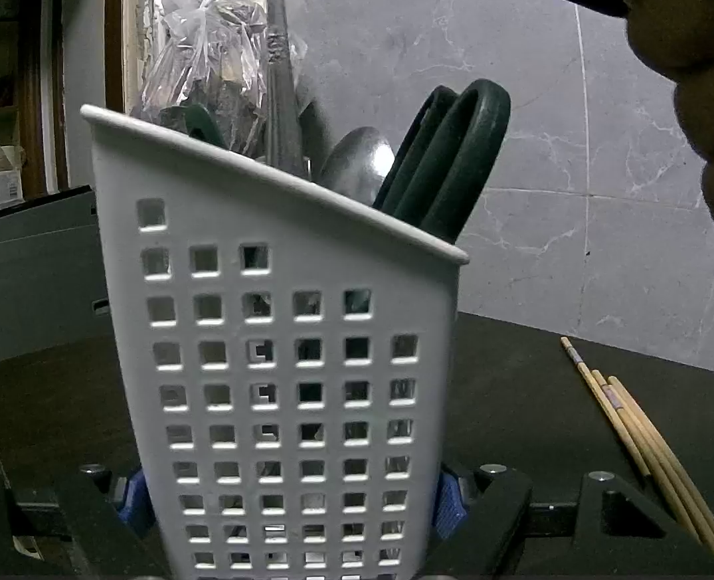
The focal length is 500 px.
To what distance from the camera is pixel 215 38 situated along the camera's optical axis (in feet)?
1.66

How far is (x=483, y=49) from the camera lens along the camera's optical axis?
0.48m

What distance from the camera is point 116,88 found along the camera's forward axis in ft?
2.42

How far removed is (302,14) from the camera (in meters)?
0.63

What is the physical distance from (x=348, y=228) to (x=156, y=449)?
0.06 metres

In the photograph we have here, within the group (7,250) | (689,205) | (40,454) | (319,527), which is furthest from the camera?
(7,250)

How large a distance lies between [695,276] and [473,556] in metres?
0.43

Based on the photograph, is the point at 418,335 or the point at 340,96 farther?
the point at 340,96

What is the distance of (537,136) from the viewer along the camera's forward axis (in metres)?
0.46

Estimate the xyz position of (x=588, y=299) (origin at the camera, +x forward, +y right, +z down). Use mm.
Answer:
(458, 230, 5)

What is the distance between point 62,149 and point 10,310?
94.6 cm

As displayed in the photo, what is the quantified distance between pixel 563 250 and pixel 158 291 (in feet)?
1.50

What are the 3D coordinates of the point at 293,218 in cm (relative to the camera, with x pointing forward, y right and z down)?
(7.8, -1.0, -1.1)

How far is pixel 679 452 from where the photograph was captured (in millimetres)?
259

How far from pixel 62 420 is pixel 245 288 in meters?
0.30

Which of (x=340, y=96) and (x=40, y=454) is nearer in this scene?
(x=40, y=454)

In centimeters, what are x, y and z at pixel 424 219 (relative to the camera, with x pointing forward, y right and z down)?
(9.0, 1.2, -1.3)

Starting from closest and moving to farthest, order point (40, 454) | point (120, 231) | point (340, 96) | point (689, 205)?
point (120, 231), point (40, 454), point (689, 205), point (340, 96)

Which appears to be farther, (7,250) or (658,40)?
(7,250)

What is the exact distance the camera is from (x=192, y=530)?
0.09 meters

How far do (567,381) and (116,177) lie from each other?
0.38 m

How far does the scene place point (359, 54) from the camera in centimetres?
58.4

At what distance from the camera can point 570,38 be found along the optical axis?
1.349 ft
